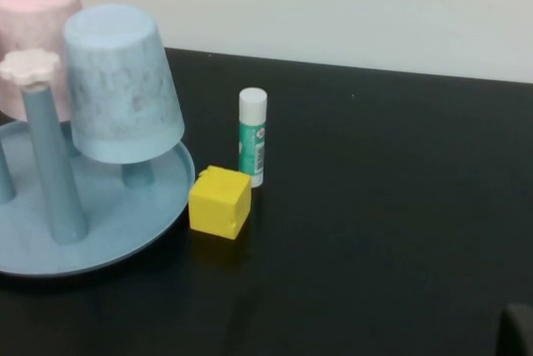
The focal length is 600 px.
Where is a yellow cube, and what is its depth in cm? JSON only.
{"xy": [220, 197], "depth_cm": 34.6}
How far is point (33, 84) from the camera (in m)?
0.284
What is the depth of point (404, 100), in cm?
49.3
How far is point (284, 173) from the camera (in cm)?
41.3
